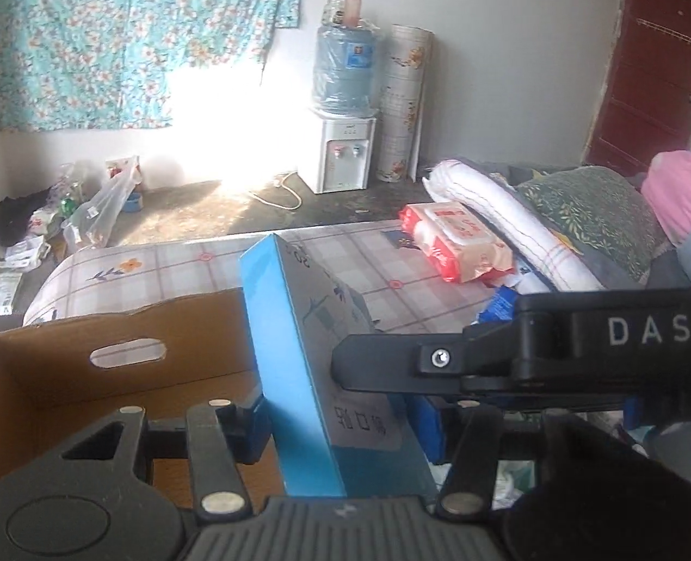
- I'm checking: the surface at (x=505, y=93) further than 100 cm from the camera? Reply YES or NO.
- YES
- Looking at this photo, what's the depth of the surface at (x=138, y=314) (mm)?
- 316 mm
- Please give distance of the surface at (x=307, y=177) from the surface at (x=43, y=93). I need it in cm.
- 128.2 cm
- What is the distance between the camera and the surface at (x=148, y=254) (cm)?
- 57.2 cm
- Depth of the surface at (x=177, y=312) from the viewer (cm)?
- 33.0 cm
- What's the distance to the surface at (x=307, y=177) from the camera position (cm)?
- 184.8 cm
